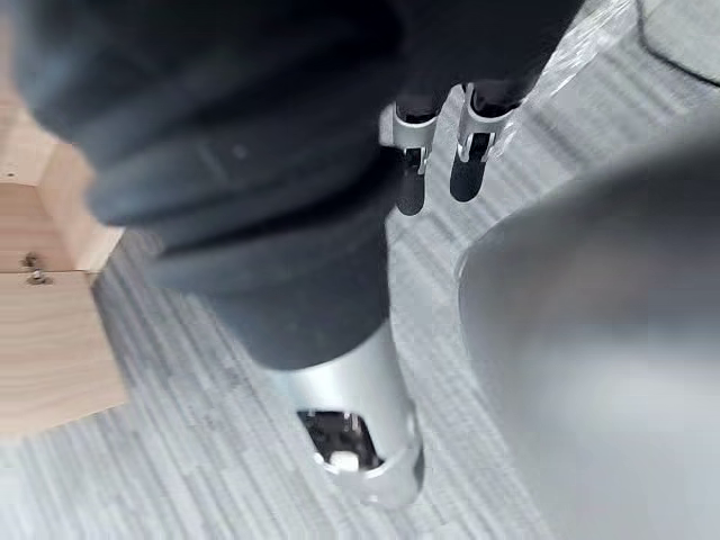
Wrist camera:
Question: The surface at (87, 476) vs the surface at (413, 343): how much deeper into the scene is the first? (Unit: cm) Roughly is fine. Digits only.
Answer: 56

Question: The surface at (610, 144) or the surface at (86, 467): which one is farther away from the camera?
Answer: surface at (86, 467)

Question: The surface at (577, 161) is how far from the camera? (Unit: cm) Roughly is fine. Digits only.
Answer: 50

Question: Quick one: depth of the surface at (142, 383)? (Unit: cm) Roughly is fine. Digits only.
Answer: 100

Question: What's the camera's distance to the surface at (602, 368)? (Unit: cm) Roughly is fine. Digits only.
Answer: 12

